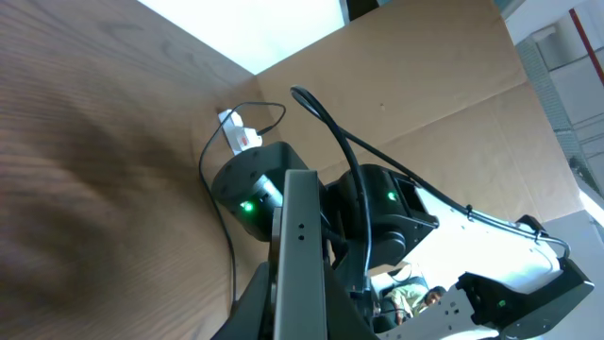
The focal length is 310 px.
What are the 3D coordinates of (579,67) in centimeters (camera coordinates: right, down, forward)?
(276.2, -103.3, 304.4)

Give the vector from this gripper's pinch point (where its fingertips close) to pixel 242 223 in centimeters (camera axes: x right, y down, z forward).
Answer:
(-4.8, 0.8, 14.7)

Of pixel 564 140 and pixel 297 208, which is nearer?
pixel 297 208

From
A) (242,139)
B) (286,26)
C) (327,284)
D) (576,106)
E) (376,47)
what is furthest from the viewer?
(576,106)

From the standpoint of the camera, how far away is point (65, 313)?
25.3 centimetres

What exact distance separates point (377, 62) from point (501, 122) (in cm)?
42.1

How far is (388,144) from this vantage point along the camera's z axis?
0.993 metres

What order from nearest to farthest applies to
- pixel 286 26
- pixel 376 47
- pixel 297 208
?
pixel 297 208, pixel 286 26, pixel 376 47

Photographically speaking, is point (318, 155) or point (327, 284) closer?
point (327, 284)

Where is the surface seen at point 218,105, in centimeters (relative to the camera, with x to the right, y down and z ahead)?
(-20.3, -15.4, 72.3)

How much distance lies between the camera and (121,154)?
1.245 feet

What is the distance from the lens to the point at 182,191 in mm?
467

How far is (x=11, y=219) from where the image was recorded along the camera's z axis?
0.244m

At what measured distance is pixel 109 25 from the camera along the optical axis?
0.459 meters

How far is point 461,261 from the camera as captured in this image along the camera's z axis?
300mm

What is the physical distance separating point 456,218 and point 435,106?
76.6 cm

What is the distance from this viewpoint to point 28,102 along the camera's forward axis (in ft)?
0.967

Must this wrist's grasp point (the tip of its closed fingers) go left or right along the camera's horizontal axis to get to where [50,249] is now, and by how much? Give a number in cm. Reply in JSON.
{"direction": "left", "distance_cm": 21.8}

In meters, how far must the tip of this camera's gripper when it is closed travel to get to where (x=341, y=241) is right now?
0.147

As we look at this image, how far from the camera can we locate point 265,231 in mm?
243

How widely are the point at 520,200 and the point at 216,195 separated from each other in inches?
38.75

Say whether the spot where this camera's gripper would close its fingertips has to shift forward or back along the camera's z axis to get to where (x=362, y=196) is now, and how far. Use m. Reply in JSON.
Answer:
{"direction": "forward", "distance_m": 0.140}

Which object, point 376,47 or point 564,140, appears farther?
point 564,140

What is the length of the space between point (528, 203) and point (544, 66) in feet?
10.289

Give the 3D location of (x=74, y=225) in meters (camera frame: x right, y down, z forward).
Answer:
(-0.219, 0.052, 0.289)

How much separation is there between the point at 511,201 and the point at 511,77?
0.374 metres

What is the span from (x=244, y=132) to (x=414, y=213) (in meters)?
0.475
